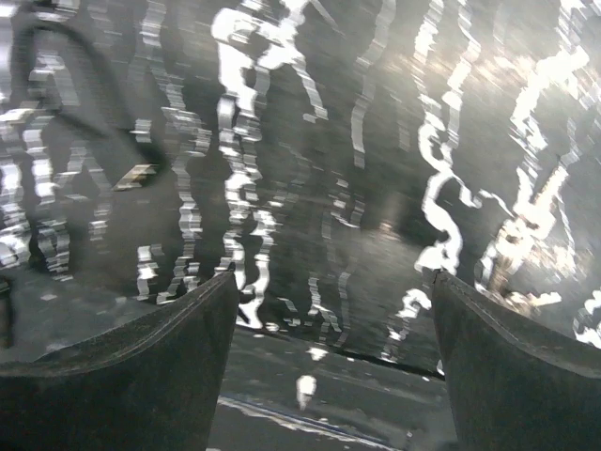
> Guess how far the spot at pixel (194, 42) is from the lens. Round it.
Approximately 0.28 m.
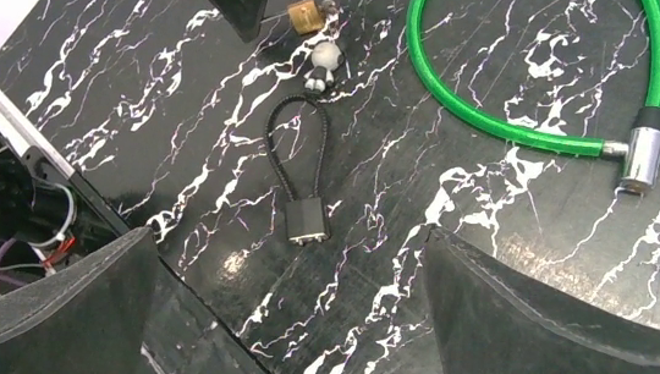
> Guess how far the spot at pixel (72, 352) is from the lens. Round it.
Approximately 0.09 m.
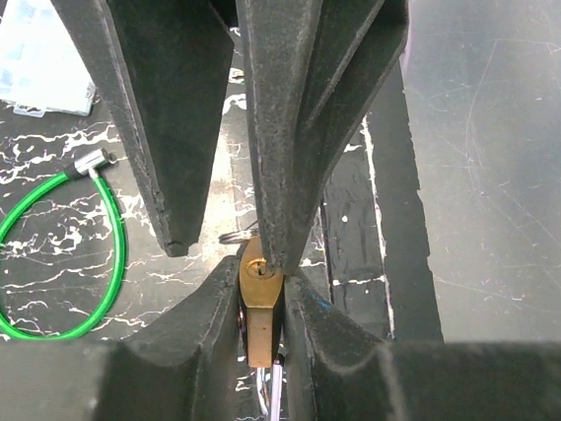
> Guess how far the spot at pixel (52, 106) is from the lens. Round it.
Approximately 0.55 m.
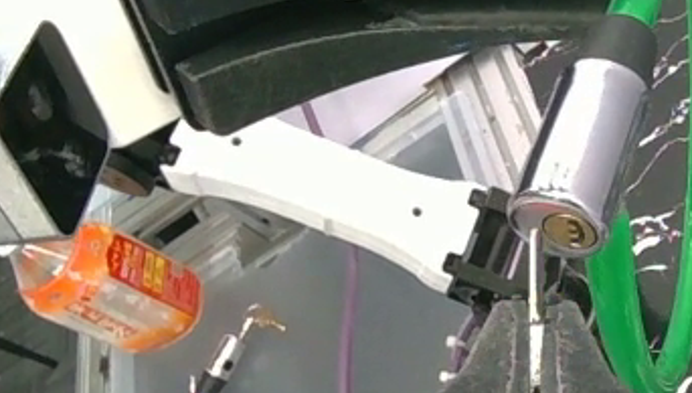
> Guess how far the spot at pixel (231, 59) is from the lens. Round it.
Approximately 0.23 m.
